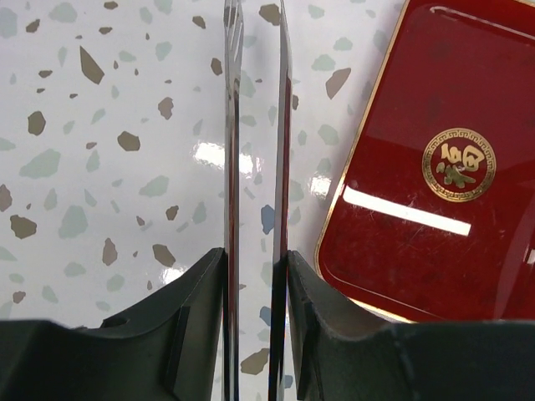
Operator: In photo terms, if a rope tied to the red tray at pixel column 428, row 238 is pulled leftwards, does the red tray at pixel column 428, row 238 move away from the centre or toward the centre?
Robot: Toward the centre.
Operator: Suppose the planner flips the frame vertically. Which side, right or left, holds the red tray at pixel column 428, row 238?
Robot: Right.
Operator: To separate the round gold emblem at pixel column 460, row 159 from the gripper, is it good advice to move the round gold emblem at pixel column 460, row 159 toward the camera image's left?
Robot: No.
